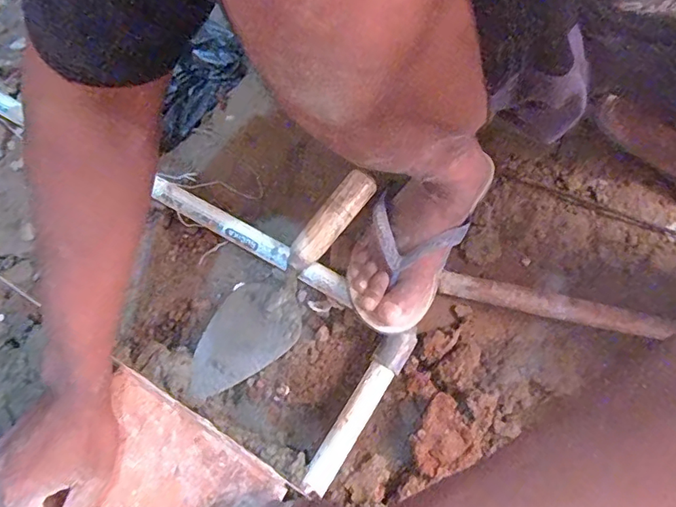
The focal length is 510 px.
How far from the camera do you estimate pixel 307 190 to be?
0.635m

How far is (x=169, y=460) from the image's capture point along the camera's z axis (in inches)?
17.29

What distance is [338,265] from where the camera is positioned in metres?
0.576

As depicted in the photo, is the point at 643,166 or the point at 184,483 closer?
the point at 184,483

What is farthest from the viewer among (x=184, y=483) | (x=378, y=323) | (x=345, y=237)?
(x=345, y=237)

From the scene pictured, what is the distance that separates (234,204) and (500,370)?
36.0 cm

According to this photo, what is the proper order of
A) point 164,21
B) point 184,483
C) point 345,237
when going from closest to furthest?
point 164,21, point 184,483, point 345,237

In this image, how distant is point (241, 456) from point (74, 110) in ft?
0.988

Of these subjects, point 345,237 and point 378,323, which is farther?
point 345,237

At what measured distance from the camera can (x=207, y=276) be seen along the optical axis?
1.961ft

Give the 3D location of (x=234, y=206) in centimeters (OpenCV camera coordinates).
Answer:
(-12.5, -5.7, 62.3)

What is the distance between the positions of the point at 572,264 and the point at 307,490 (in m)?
0.368

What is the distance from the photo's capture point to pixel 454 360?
51.0 cm

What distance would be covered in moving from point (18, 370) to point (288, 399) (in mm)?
272

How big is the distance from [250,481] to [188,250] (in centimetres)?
28.2

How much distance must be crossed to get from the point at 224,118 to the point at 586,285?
0.494 meters

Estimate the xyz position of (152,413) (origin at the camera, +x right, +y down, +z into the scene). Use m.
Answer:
(-0.162, 0.141, 0.453)

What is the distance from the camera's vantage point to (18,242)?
645 mm

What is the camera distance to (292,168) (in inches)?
25.34

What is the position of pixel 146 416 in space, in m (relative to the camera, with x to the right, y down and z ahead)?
(-0.168, 0.143, 0.453)

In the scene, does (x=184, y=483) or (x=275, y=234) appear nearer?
(x=184, y=483)

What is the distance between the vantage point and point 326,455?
48.4 centimetres

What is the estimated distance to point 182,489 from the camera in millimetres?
430
